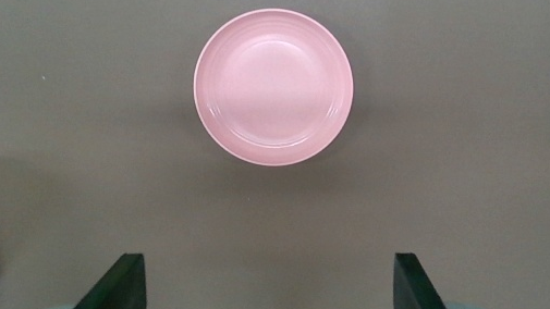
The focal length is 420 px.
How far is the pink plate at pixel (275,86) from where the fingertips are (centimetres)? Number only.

39.5

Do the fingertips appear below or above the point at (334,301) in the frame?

above

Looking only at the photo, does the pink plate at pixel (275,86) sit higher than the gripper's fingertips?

yes

